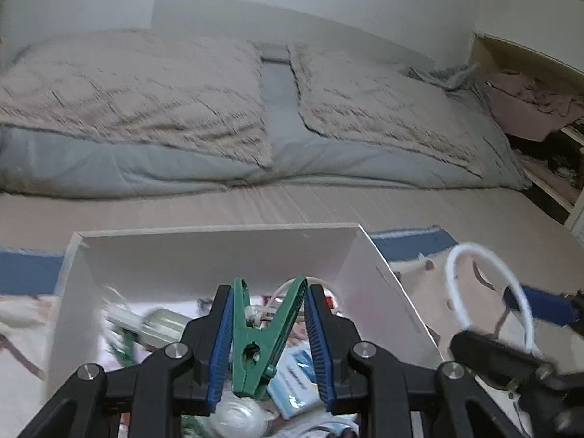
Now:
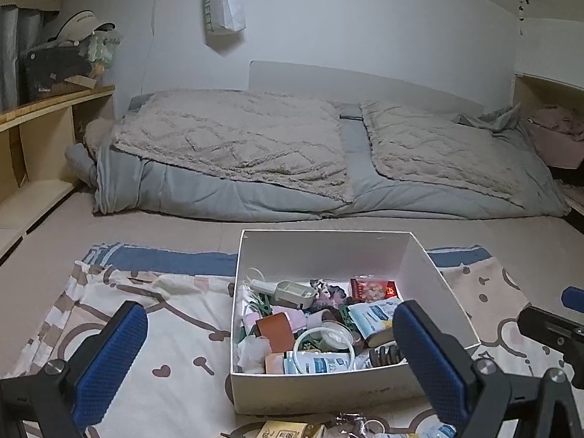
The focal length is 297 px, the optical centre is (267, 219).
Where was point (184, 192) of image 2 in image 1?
[49, 164]
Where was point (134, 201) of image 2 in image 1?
out of view
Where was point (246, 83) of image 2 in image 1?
[149, 20]
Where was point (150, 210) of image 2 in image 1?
[16, 191]
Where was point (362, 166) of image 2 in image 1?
[286, 119]
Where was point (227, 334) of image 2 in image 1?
hidden
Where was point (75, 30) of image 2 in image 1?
out of view
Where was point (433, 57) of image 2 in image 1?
[382, 2]
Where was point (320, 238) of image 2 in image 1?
[207, 241]
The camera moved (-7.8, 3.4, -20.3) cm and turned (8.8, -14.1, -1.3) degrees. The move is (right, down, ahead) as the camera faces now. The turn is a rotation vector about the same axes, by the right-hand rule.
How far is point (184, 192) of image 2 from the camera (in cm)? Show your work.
Same point in image 1: (49, 164)
Lens distortion: too large to triangulate
Depth ≈ 74.6 cm
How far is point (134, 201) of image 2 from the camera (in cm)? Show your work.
Same point in image 1: out of view, so can't triangulate
Depth ≈ 73.3 cm
